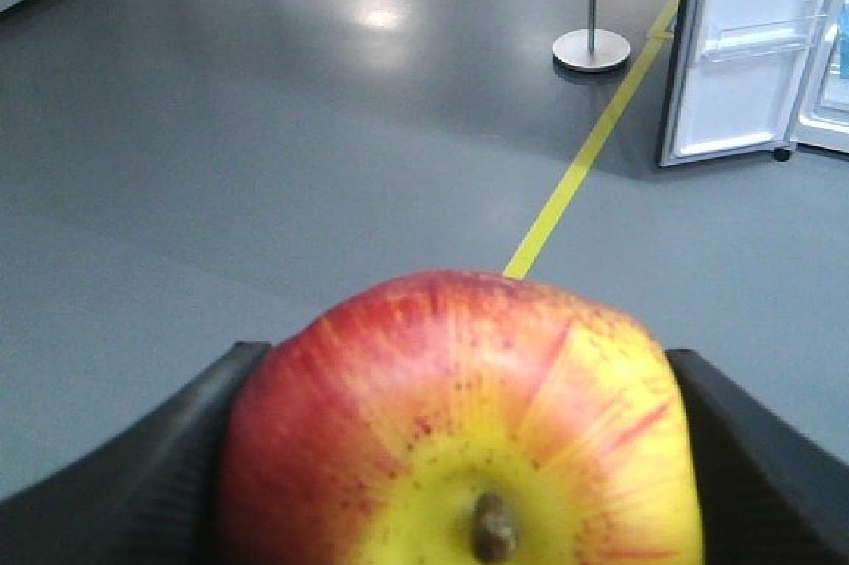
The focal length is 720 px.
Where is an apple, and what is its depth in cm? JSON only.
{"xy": [468, 431], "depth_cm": 9.0}
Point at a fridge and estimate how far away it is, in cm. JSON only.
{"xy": [810, 25], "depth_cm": 176.3}
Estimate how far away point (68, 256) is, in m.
1.93
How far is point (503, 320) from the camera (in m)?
0.10
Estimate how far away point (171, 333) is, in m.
1.70
